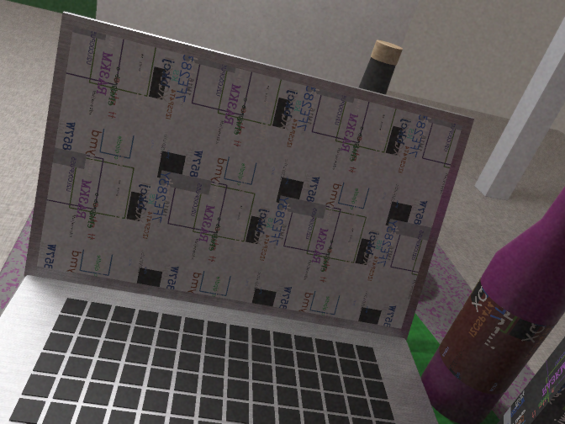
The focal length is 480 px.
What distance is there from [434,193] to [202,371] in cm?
24.7

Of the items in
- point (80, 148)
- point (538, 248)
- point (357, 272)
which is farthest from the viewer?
point (357, 272)

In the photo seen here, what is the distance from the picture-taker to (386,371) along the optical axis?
1.357 ft

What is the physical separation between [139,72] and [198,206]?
11.5 centimetres

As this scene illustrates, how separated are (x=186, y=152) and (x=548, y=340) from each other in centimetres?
205.5

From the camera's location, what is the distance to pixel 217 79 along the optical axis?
38.2cm

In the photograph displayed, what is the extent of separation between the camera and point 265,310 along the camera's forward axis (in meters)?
0.431

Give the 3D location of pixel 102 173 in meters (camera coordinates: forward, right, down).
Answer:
(0.384, -0.145, -0.031)

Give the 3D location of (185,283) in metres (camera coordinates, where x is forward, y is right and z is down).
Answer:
(0.414, -0.084, 0.062)

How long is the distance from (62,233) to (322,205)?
0.217 meters

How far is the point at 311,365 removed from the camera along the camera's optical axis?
1.292ft

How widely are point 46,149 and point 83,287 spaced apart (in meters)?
0.116

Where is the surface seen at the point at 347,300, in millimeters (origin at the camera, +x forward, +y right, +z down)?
(440, 59, 81)

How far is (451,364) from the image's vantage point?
1.289 feet

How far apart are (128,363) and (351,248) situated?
0.677 ft

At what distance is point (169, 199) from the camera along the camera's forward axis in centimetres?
39.7

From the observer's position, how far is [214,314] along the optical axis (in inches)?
16.32

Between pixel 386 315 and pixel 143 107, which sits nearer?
pixel 143 107

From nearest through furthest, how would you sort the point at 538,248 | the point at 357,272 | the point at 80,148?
the point at 538,248 < the point at 80,148 < the point at 357,272

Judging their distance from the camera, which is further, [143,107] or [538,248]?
[143,107]

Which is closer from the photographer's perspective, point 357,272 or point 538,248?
point 538,248

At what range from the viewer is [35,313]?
0.362 m

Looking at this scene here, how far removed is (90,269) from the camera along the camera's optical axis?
399 millimetres
